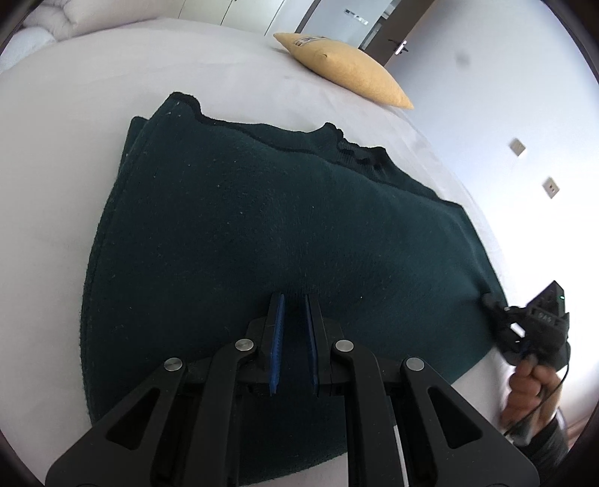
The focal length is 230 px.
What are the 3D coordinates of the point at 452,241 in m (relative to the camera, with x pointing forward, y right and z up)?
(0.257, 0.214, 0.003)

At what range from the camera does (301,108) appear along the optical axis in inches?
13.11

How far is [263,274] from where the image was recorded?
0.414ft

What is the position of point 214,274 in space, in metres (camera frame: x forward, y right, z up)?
(0.116, -0.041, -0.016)

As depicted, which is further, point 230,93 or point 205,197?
point 230,93

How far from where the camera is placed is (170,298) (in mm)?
100

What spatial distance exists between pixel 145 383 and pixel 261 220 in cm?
10.9

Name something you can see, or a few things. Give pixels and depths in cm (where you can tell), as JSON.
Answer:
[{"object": "white bed", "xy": [56, 169]}, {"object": "knitted sweater", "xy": [270, 232], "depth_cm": 13.9}, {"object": "yellow pillow", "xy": [348, 71], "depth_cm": 48.6}]

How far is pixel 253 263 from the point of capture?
0.127 m

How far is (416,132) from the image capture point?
665 mm

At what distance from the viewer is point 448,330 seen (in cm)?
18.0

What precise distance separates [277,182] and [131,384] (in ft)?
0.510

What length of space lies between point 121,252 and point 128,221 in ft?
0.060

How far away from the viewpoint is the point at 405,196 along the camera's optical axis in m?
0.253

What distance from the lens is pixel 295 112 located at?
0.313m

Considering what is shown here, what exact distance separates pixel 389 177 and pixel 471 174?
1.504m

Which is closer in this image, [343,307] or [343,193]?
[343,307]
